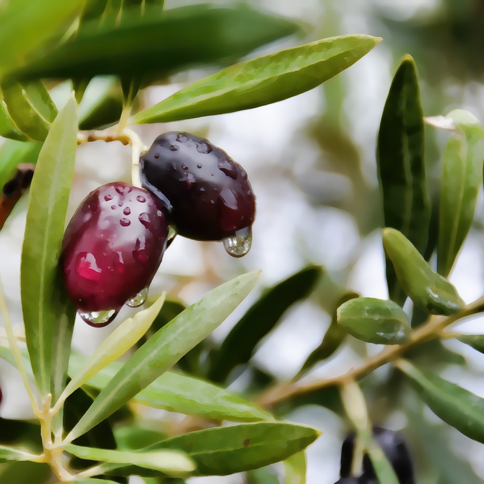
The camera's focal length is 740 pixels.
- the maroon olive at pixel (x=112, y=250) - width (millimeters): 15
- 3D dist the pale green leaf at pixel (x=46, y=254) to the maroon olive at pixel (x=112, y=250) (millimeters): 10
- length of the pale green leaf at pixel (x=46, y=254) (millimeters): 44
